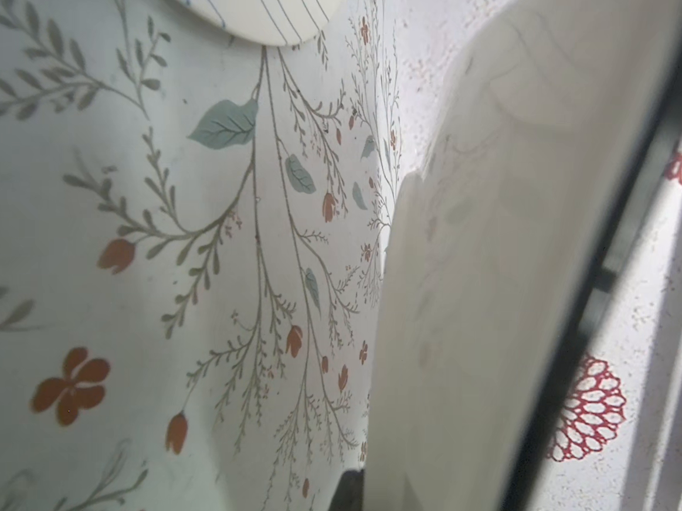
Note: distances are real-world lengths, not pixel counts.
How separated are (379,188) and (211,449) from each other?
217 mm

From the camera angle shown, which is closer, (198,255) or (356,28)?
(198,255)

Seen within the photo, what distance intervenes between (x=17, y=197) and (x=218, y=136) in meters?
0.066

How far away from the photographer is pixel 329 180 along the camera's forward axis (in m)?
0.231

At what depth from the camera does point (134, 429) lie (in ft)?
0.388

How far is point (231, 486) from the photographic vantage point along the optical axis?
158 mm

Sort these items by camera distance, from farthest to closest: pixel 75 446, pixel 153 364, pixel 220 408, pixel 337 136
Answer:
pixel 337 136 → pixel 220 408 → pixel 153 364 → pixel 75 446

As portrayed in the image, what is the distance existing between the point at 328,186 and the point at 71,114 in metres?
0.139

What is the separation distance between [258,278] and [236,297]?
0.052ft

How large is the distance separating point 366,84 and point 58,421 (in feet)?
0.820

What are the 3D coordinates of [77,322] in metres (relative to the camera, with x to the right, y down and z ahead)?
(-0.062, 0.015, 0.104)

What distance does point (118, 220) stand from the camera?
0.113 meters

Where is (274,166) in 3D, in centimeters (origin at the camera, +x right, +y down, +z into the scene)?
(-2.8, -3.6, 17.9)

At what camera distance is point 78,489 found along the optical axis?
10.5 centimetres

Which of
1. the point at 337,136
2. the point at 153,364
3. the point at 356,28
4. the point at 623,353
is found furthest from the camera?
the point at 623,353

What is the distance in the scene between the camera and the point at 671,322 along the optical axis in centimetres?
37.4

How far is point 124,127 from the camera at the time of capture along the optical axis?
0.375ft

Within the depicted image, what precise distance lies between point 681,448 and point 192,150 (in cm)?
57.9

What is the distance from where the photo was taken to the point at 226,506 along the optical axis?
6.12 inches

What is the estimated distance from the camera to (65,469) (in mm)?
102

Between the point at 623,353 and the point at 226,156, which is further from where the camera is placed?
the point at 623,353

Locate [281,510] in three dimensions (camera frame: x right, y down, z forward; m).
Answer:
(-0.028, 0.115, 0.192)
